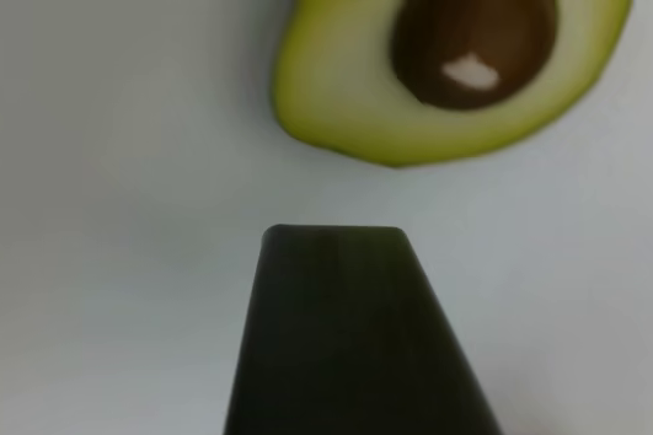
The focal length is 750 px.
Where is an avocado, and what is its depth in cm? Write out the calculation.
Position in the image: (394, 82)
Opposite edges: (274, 82), (593, 82)
Size in pixels = 593 - 274 = 319 px
Actual size ≈ 7.7 cm
Depth = focal length * actual size / size in pixels = 750 * 7.7 / 319 = 18.1 cm
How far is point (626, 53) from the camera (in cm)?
20.6
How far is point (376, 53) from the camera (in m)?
0.178
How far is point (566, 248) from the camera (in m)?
0.227
